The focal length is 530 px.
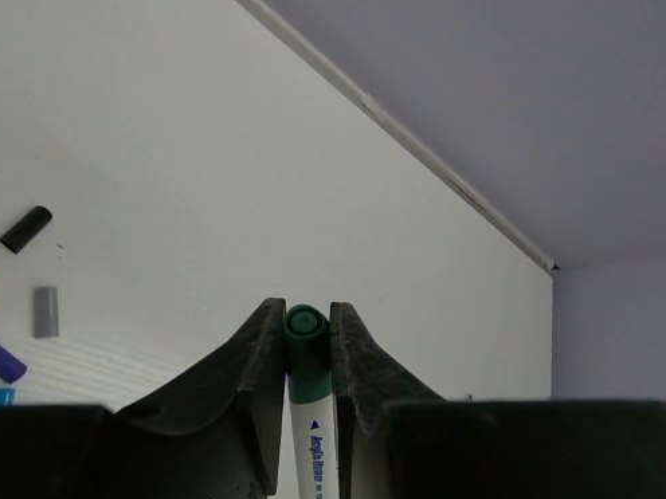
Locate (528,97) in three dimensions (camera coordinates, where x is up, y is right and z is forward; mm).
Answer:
(162, 207, 557)

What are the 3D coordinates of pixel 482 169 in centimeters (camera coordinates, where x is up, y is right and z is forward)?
(10.6, 20.0, 70.3)

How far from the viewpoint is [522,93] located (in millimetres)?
555

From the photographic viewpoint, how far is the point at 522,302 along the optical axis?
31.85 inches

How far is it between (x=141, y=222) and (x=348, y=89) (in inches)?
11.75

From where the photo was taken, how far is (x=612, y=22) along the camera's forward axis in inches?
17.77

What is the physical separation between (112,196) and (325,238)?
0.21 metres

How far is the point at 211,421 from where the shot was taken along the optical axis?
0.07 m

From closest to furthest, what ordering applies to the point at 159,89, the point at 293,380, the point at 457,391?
the point at 293,380 < the point at 159,89 < the point at 457,391

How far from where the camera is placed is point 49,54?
1.097 feet

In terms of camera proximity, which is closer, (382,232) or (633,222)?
(382,232)

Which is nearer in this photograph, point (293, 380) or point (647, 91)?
point (293, 380)

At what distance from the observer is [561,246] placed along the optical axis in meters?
0.87

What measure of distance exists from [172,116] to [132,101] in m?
0.03

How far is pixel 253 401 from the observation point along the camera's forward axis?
8.1 cm

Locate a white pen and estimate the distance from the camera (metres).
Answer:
(314, 462), 0.171 metres

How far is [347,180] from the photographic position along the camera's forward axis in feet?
1.77

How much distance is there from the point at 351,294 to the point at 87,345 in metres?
0.26
